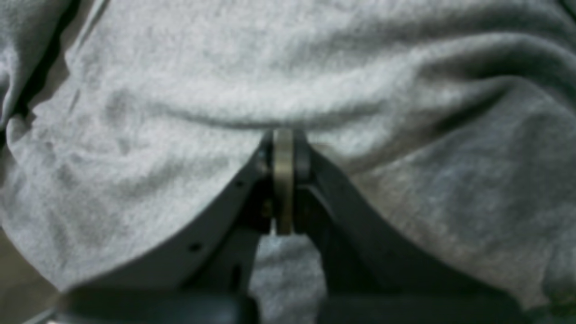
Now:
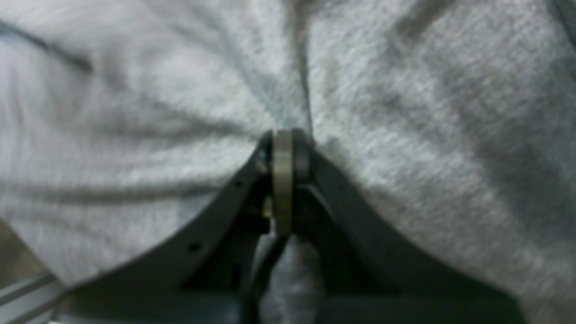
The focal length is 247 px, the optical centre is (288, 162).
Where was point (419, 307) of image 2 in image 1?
on the gripper
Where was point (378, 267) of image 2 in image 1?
on the gripper
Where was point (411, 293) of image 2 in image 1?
on the gripper
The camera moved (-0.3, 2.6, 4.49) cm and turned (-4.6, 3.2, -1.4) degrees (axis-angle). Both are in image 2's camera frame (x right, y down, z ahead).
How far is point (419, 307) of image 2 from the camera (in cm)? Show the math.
Same point in image 1: it moves with the camera, so can't triangulate
Depth ≈ 3.9 cm
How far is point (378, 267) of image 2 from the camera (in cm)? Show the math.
Same point in image 1: it moves with the camera, so can't triangulate
Depth ≈ 5.2 cm
